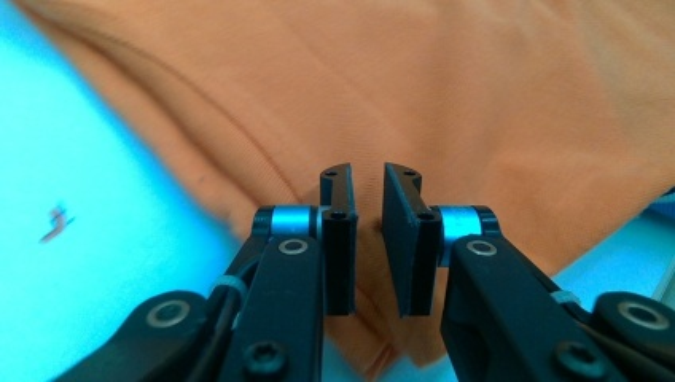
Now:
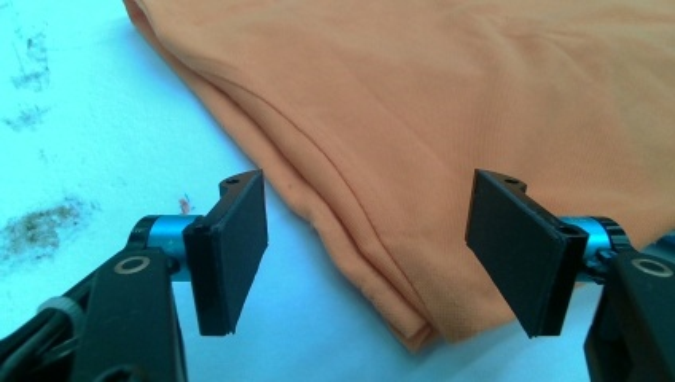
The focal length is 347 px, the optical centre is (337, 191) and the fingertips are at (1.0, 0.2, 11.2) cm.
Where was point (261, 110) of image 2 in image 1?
[156, 75]
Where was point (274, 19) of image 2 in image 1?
out of view
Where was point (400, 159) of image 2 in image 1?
[344, 131]
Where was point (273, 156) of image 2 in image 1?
[177, 139]
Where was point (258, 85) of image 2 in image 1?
[149, 39]
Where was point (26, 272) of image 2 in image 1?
out of view
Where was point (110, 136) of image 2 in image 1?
out of view
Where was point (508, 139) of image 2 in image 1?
[471, 94]
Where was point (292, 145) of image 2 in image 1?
[201, 123]
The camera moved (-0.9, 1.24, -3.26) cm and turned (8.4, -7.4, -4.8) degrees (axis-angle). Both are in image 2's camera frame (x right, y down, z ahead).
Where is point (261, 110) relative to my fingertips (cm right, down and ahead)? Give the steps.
Match in image 1: (156, 75)
Lens distortion: small
Without the rotation = (156, 75) rotated by (-8.4, 7.4, 4.8) degrees = (222, 122)
Shift in x = 222 - 261 = -39 px
Pixels from centre = 222 - 337 = -115 px
Depth = (focal length * move right - pixels from centre * move ahead) / shift = (347 * (-0.9) - (-115) * (-3.26)) / (-39) = (-312.3 - 374.9) / (-39) = -687.2 / (-39) = 17.6 cm
Right of the camera = (x - centre x) * depth / focal length = (261 - 337) * 17.6 / 347 = -3.9 cm
Down from the camera = (y - centre y) * depth / focal length = (110 - 191) * 17.6 / 347 = -4.1 cm
Offset = (right, down, depth) - fingertips = (-3.9, -4.1, 17.6) - (1.0, 0.2, 11.2) = (-4.9, -4.3, 6.4) cm
Would the fingertips close on that exact spot? no
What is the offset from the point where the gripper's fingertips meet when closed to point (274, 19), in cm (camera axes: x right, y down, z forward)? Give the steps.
Match in image 1: out of view, so can't triangulate
Depth by eye ≈ 22.0 cm
Right of the camera = (x - centre x) * depth / focal length = (274 - 337) * 22.0 / 347 = -4.0 cm
Down from the camera = (y - centre y) * depth / focal length = (19 - 191) * 22.0 / 347 = -10.9 cm
Offset = (right, down, depth) - fingertips = (-4.0, -10.9, 22.0) - (1.0, 0.2, 11.2) = (-5.0, -11.1, 10.8) cm
Would the fingertips close on that exact spot? no
